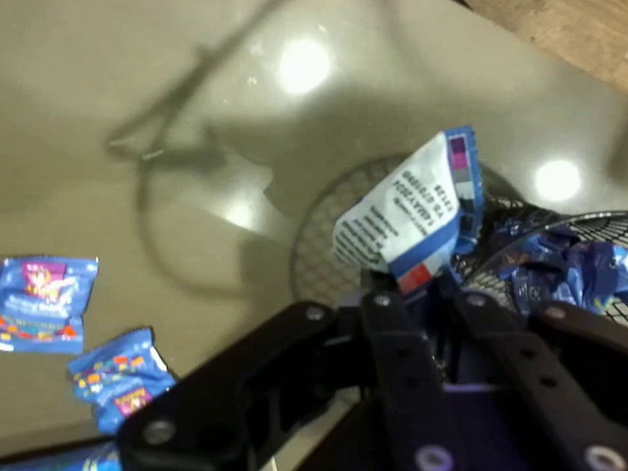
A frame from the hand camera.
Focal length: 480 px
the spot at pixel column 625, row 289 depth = 27.6 cm
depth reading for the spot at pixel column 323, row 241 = 33.9 cm
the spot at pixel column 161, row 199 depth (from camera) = 33.0 cm
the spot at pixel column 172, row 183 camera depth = 32.7 cm
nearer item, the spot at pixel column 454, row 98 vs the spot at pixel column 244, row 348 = the spot at pixel column 244, row 348
